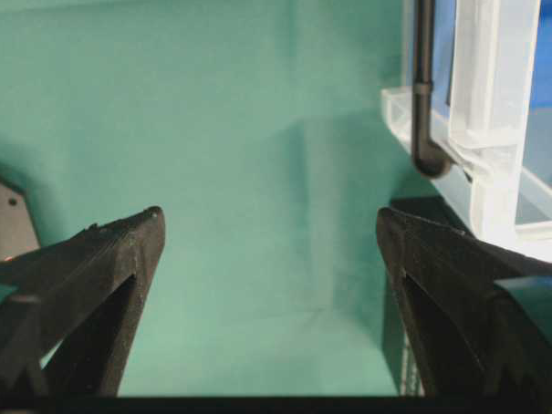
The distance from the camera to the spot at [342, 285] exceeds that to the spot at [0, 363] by 367 mm.
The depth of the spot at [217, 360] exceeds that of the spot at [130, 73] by 114 mm.
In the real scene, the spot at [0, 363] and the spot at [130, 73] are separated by 296 mm, point to point.
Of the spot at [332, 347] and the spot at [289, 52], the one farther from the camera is the spot at [332, 347].
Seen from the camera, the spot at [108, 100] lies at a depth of 363 mm.
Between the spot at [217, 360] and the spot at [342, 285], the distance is 119 mm.
